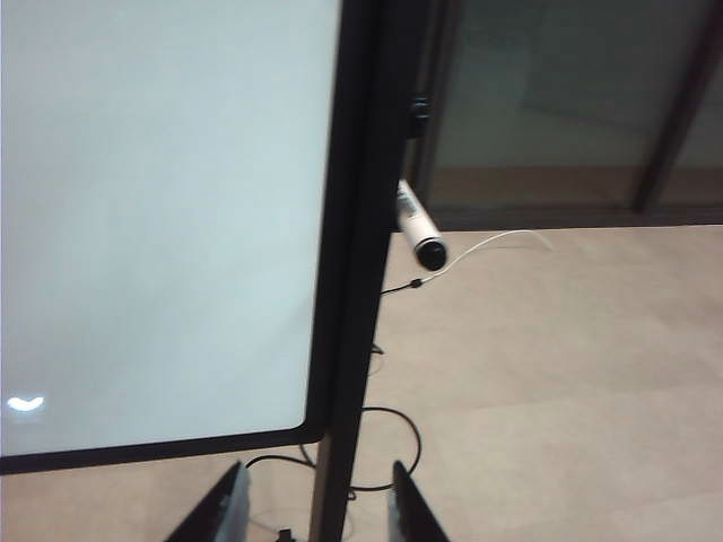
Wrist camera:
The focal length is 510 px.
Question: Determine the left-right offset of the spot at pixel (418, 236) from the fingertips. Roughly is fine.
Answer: right: 3 cm

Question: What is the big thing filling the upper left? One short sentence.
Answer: It is a white panel with a black frame, like a whiteboard or screen.

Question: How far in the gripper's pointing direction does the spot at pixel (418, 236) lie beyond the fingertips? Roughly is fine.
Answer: roughly 16 cm

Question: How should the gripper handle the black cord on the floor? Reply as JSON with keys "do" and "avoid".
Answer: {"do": "lift it gently, keeping it slack", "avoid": "yanking or snagging it"}

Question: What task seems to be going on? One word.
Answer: Unclear

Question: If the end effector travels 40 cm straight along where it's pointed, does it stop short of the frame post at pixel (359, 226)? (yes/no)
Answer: no

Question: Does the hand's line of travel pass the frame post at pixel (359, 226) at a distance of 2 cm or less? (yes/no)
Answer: no

